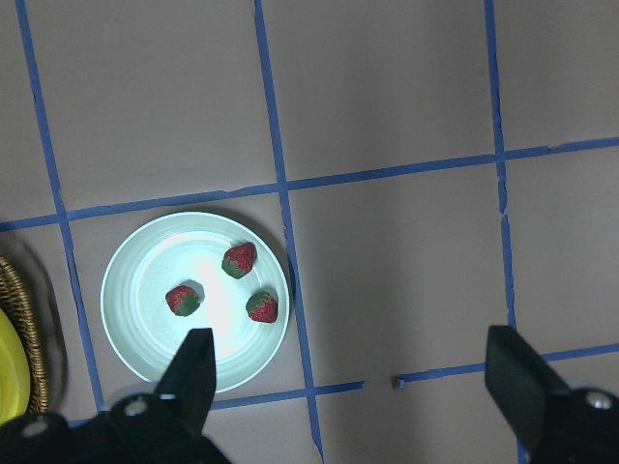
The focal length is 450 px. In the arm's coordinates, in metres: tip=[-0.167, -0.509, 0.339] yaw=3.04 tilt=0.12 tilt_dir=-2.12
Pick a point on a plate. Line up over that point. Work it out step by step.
Plate: at (179, 248)
Spot straight below the gripper: (319, 236)
Gap right in the image ≈ -0.150 m
Gap up in the image ≈ -0.010 m
Image right, in the arm's axes = (cos(yaw), sin(yaw)) = (cos(3.04), sin(3.04)) = (-0.995, 0.101)
Image up, in the arm's axes = (-sin(yaw), cos(yaw)) = (-0.101, -0.995)
Move = gap right × image right + gap up × image up = -0.150 × (-0.995, 0.101) + (-0.010) × (-0.101, -0.995) = (0.150, -0.005) m
Target = tip + move = (-0.167, -0.509) + (0.150, -0.005) = (-0.017, -0.514) m
Length of the move = √(0.150² + (-0.005)²) = 0.150 m
Lined up before moving (within 0.02 m)? 0.150 ≥ 0.02, so no
